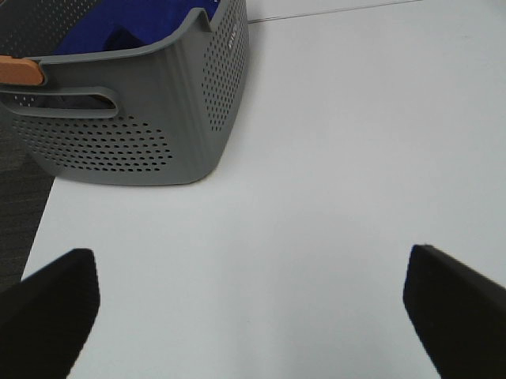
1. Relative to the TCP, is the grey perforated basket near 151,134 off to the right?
no
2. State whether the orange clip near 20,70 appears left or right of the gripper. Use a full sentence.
The side of the gripper that the orange clip near 20,70 is on is the left.
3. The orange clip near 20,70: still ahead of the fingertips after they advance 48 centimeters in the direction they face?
no
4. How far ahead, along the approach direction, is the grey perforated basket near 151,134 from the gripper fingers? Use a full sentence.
The approach depth from the fingertips to the grey perforated basket near 151,134 is about 11.1 inches.
